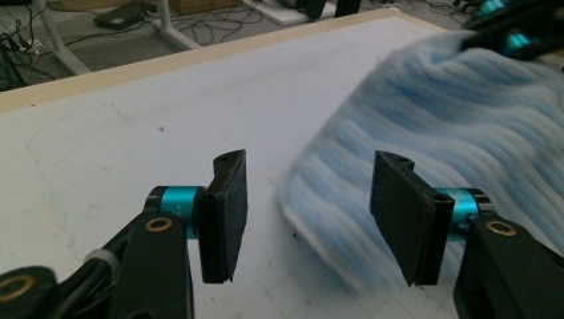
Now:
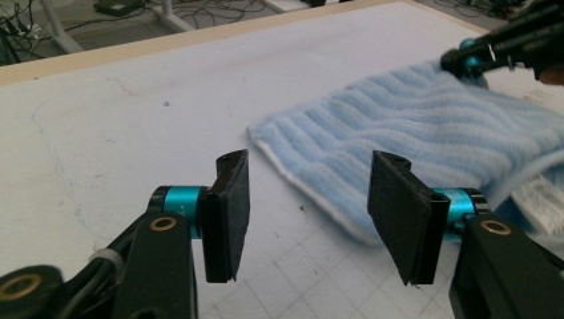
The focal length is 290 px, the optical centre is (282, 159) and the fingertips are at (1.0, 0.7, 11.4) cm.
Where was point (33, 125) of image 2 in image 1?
[29, 155]
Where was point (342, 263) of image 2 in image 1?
[335, 293]
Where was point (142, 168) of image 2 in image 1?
[137, 196]
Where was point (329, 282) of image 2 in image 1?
[321, 313]
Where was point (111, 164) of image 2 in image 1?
[105, 193]
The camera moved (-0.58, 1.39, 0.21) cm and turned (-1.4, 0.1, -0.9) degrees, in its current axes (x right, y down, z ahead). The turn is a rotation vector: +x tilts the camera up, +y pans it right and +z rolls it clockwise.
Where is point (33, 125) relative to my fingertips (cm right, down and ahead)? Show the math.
In image 1: (29, 155)
Lens distortion: small
With the camera's turn undone = (29, 155) rotated by (1.4, -0.1, 0.9) degrees = (28, 144)
Parallax in y = 144 − 125 = 19 px
Pixels from centre = 144 − 159 = -15 px
Depth = (focal length × move down − pixels from centre × move ahead) ÷ parallax = (290 × 1.39 − (-15) × 0.21) ÷ 19 = (403.1 − (-3.15)) ÷ 19 = 406.25 ÷ 19 = 21.4 cm
Right of the camera ≈ -18.6 cm
Down from the camera ≈ -2.5 cm
From the fingertips = (right, down, depth) − fingertips = (-18.6, -2.5, 21.4) − (1.0, 0.7, 11.4) = (-19.6, -3.2, 10.0) cm
Would the fingertips close on that exact spot? no
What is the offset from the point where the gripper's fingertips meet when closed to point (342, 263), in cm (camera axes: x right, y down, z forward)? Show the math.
In image 1: (335, 293)
Lens distortion: small
With the camera's turn undone = (335, 293) rotated by (1.4, -0.1, 0.9) degrees = (332, 285)
Parallax in y = 285 − 263 = 22 px
Pixels from centre = 285 − 159 = 126 px
Depth = (focal length × move down − pixels from centre × move ahead) ÷ parallax = (290 × 1.39 − 126 × 0.21) ÷ 22 = (403.1 − 26.46) ÷ 22 = 376.64 ÷ 22 = 17.1 cm
Right of the camera = (x − centre x) × depth ÷ focal length = (342 − 282) × 17.1 ÷ 290 = 3.5 cm
Down from the camera = (y − centre y) × depth ÷ focal length = (263 − 159) × 17.1 ÷ 290 = 6.1 cm
From the fingertips = (right, down, depth) − fingertips = (3.5, 6.1, 17.1) − (1.0, 0.7, 11.4) = (2.5, 5.4, 5.7) cm
Would the fingertips close on that exact spot? no
